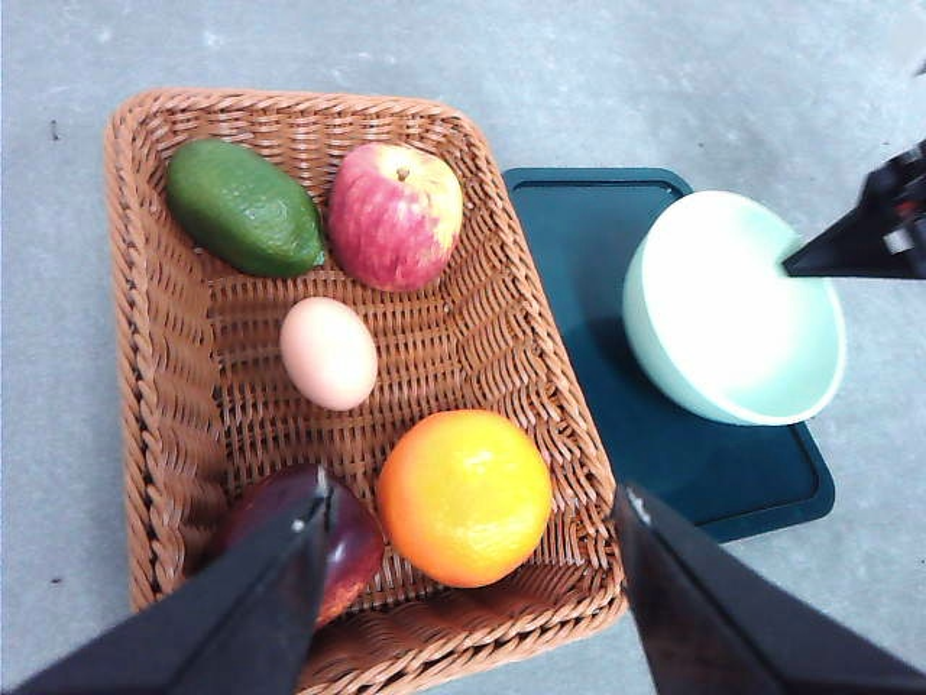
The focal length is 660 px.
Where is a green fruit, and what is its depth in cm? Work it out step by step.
Pixel: (233, 201)
Edge pixels: (217, 255), (275, 167)
Apparent size = √((275 - 217)² + (255 - 167)²) = 105 px
Actual size ≈ 5.5 cm
Distance from the camera = focal length × actual size / apparent size = 660 × 5.5 / 105 = 34.6 cm
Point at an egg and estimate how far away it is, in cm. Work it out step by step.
Pixel: (326, 340)
Edge pixels: (296, 304), (361, 401)
Apparent size = √((361 - 296)² + (401 - 304)²) = 117 px
Actual size ≈ 5.8 cm
Distance from the camera = focal length × actual size / apparent size = 660 × 5.8 / 117 = 32.7 cm
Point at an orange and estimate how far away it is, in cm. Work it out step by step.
Pixel: (465, 491)
Edge pixels: (396, 444), (534, 547)
Apparent size = √((534 - 396)² + (547 - 444)²) = 172 px
Actual size ≈ 7.4 cm
Distance from the camera = focal length × actual size / apparent size = 660 × 7.4 / 172 = 28.4 cm
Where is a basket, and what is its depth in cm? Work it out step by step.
Pixel: (217, 419)
Edge pixels: (122, 400), (572, 373)
Apparent size = √((572 - 122)² + (400 - 373)²) = 451 px
Actual size ≈ 19.8 cm
Distance from the camera = focal length × actual size / apparent size = 660 × 19.8 / 451 = 29.0 cm
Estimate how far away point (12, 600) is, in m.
0.27
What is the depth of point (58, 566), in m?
0.28
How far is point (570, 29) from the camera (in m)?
0.58
